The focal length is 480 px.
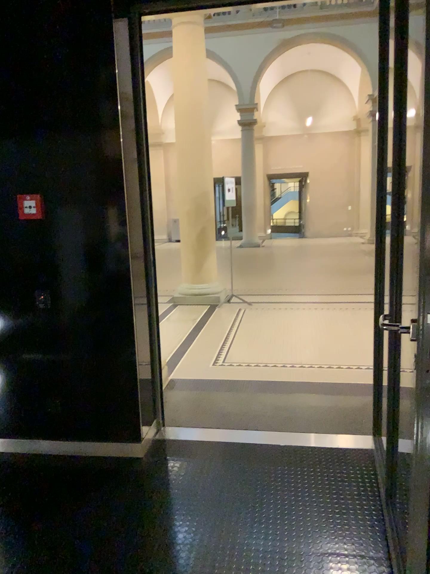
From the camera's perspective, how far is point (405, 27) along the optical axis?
169 centimetres

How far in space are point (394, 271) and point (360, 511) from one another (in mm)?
1144

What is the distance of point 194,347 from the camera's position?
4723mm

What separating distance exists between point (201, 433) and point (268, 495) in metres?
0.72

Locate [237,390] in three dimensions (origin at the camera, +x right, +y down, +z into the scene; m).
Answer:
(0.18, 0.84, 3.68)

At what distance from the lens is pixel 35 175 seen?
8.55ft

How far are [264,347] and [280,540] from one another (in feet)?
8.55

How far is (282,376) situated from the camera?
3908 millimetres

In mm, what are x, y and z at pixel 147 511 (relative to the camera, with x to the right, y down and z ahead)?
(-321, 1115, 2307)

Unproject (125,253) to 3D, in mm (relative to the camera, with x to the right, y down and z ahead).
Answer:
(-484, -149, 2604)

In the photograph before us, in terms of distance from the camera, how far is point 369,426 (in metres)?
3.00

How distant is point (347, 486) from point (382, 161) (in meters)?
1.59

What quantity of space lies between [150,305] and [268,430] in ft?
3.56

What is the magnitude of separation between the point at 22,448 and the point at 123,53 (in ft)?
7.50

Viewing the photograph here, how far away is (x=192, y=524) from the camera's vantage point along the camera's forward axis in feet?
7.24

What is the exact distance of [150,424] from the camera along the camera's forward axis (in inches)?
118

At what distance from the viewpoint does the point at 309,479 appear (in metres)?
2.47

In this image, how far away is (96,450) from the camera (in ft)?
9.15
